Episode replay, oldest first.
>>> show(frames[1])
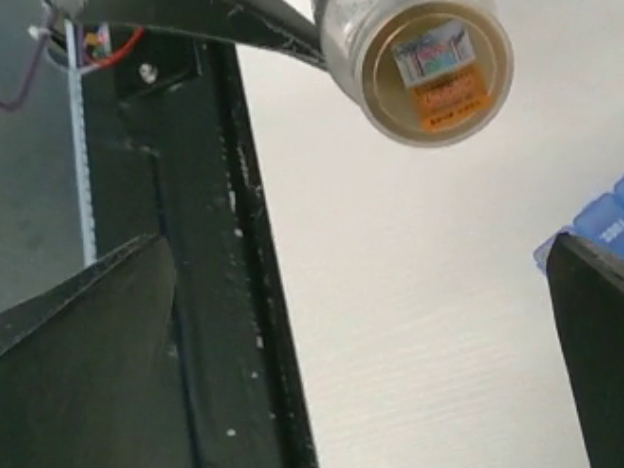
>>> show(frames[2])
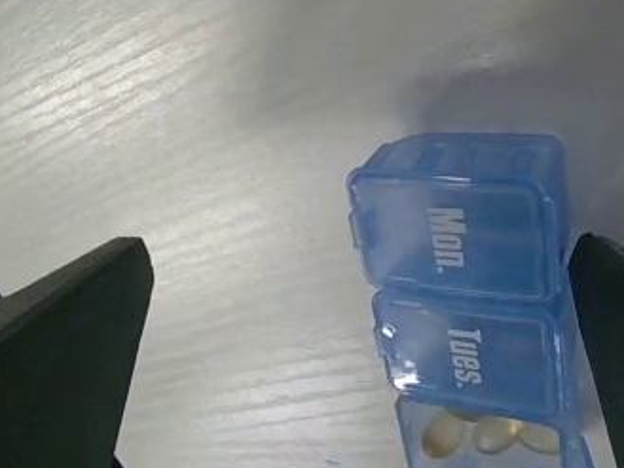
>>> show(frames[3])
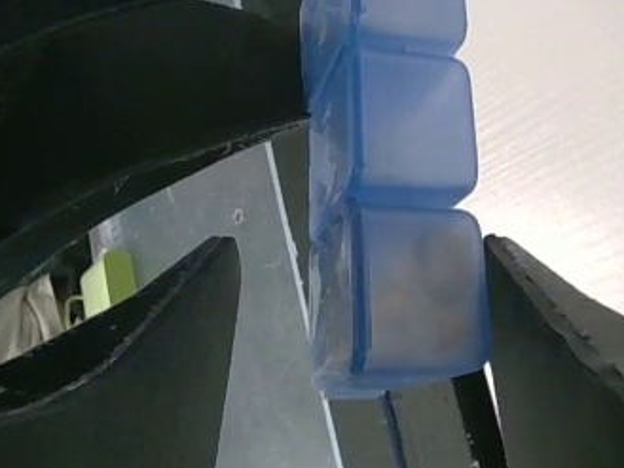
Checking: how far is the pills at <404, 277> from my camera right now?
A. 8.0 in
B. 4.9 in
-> B
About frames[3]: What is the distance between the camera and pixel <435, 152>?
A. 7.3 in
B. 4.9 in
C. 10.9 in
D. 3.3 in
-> B
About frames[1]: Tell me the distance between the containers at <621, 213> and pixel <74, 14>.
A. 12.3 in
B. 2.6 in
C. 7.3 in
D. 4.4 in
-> A
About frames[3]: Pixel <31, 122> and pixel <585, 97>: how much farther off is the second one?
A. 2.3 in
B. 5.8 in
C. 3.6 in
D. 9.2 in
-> B
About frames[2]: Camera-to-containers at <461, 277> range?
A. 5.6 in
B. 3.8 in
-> A
